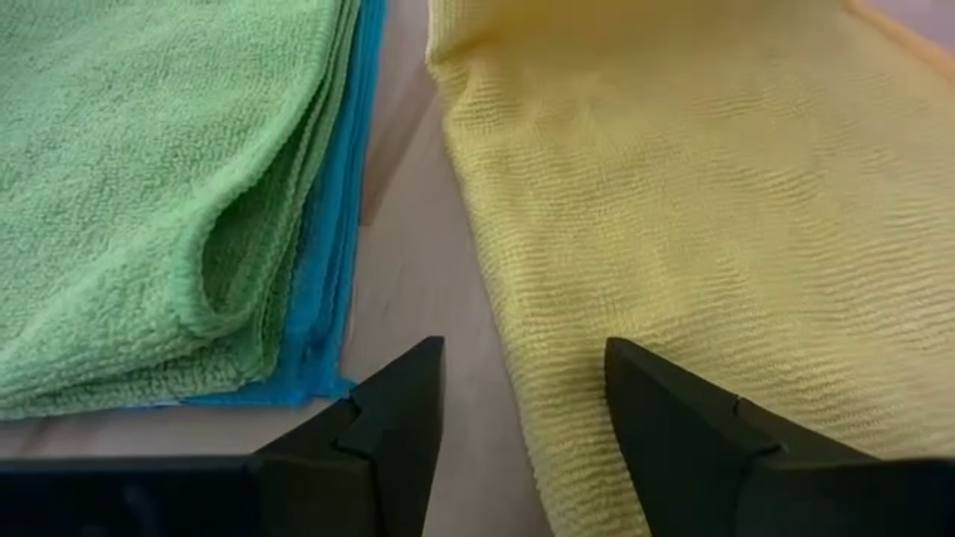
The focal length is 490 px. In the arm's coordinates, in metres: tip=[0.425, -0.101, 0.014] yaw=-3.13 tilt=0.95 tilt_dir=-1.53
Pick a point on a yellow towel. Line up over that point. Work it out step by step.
Yellow towel: pixel (702, 142)
Spot straight below the gripper: (526, 357)
Error right in the image: about 0.051 m
Error up in the image: about 0.058 m
Image right, in the arm's axes = (cos(yaw), sin(yaw)) = (cos(-3.13), sin(-3.13)) = (-1.000, -0.012)
Image up, in the arm's axes = (-sin(yaw), cos(yaw)) = (0.012, -1.000)
Move = error right * image right + error up * image up = 0.051 * (-1.000, -0.012) + 0.058 * (0.012, -1.000) = (-0.050, -0.059) m
Target = tip + move = (0.425, -0.101) + (-0.050, -0.059) = (0.375, -0.160) m
Distance to move = sqrt((-0.050)^2 + (-0.059)^2) = 0.077 m
Lined up before the move (within 0.02 m)? 0.077 >= 0.02, so no
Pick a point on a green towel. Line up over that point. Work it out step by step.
Green towel: pixel (170, 96)
Spot straight below the gripper: (526, 357)
Error right in the image: about -0.101 m
Error up in the image: about 0.077 m
Image right, in the arm's axes = (cos(yaw), sin(yaw)) = (cos(-3.13), sin(-3.13)) = (-1.000, -0.012)
Image up, in the arm's axes = (-sin(yaw), cos(yaw)) = (0.012, -1.000)
Move = error right * image right + error up * image up = -0.101 * (-1.000, -0.012) + 0.077 * (0.012, -1.000) = (0.102, -0.076) m
Target = tip + move = (0.425, -0.101) + (0.102, -0.076) = (0.527, -0.177) m
Distance to move = sqrt(0.102^2 + (-0.076)^2) = 0.127 m
Lined up before the move (within 0.02 m)? 0.127 >= 0.02, so no
